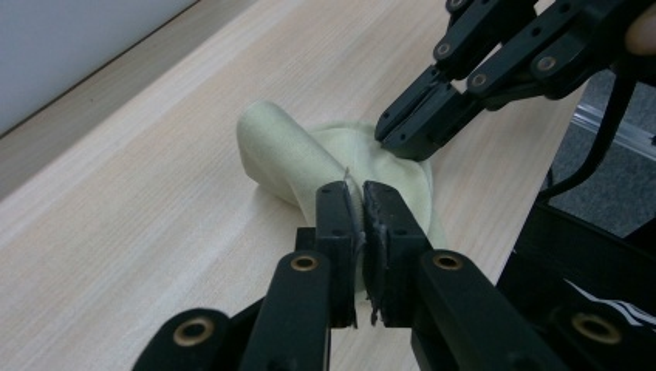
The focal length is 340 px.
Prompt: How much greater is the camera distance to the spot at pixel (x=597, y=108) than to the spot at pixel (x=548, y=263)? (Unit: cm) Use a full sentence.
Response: Along the optical axis, the spot at pixel (x=597, y=108) is offset behind the spot at pixel (x=548, y=263) by 72.3cm.

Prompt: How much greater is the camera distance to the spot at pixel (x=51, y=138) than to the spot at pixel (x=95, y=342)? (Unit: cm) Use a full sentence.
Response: Along the optical axis, the spot at pixel (x=51, y=138) is offset behind the spot at pixel (x=95, y=342) by 4.1cm.

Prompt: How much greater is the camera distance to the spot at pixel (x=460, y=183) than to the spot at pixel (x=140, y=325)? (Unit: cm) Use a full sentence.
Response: Along the optical axis, the spot at pixel (x=460, y=183) is offset behind the spot at pixel (x=140, y=325) by 3.9cm.

